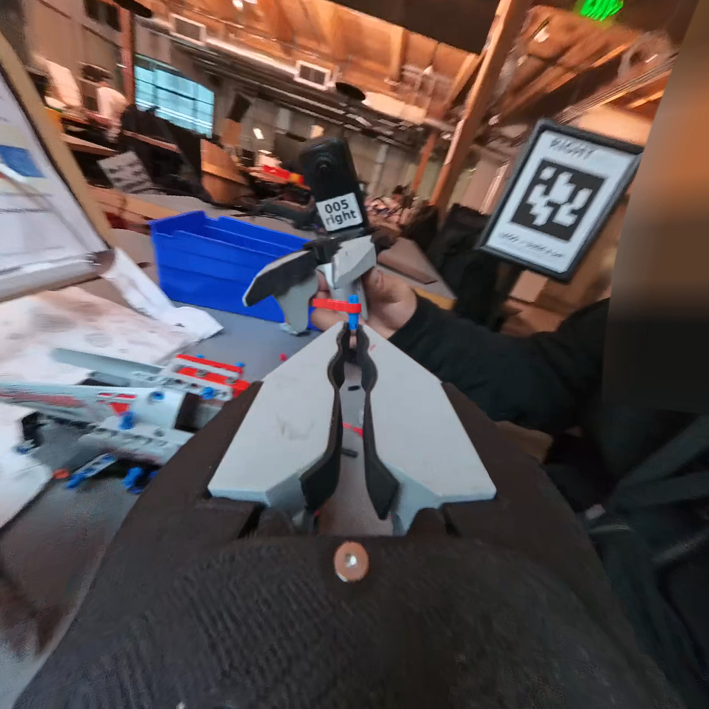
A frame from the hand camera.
> Compute the depth difference, the grey table at x=245, y=341 minus the red beam at x=333, y=304. [centimeters] No need to be exact.
about 24 cm
> I'd like the distance from the camera to the partly built lego model at x=126, y=406. [centimeters] No need to be exact.
about 15 cm
> whats closer to the camera the framed marker card at x=556, y=199 or the black sleeve at x=499, y=368
the black sleeve
